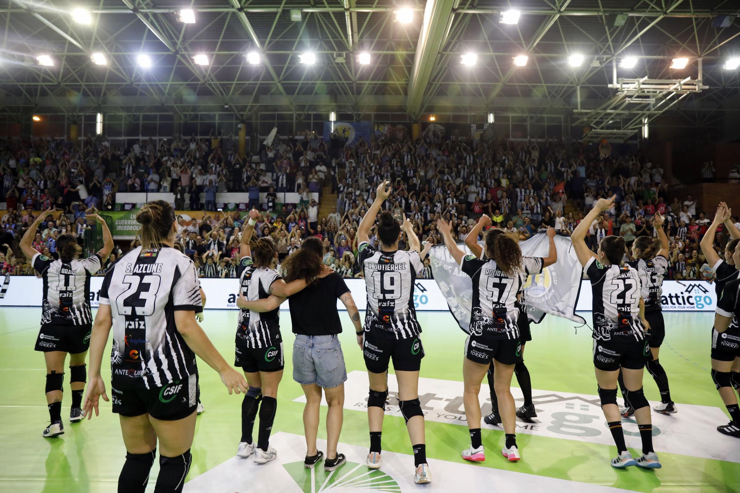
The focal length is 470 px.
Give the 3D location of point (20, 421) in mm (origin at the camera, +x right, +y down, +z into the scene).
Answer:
(-3872, 1939, 5254)

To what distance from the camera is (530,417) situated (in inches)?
210

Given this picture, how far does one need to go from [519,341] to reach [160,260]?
128 inches

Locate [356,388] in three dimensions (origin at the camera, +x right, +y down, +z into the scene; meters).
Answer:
(-0.19, 1.94, 6.45)

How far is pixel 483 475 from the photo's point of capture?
13.2 feet

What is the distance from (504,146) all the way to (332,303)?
2188 centimetres

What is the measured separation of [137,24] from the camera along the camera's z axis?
1800 cm

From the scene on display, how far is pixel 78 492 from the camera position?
3723 mm

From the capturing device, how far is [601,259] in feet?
14.7

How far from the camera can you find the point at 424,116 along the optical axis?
26.0 m

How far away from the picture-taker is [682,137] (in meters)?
26.1

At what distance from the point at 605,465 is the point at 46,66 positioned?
23.2 meters

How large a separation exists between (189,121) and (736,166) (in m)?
27.8

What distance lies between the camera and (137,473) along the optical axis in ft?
8.87

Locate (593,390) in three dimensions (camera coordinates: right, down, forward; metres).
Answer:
(3.01, 1.94, 6.39)

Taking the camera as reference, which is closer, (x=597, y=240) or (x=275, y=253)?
(x=275, y=253)

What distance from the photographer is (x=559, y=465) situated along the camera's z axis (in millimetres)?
4258

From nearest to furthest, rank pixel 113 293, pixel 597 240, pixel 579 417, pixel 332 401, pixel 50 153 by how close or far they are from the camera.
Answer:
pixel 113 293, pixel 332 401, pixel 579 417, pixel 597 240, pixel 50 153

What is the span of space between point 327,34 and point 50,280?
15436mm

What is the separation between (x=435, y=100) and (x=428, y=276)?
1397 centimetres

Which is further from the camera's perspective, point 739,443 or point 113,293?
point 739,443

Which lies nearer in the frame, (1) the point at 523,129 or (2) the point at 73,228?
(2) the point at 73,228

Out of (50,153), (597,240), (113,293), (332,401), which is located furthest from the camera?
(50,153)
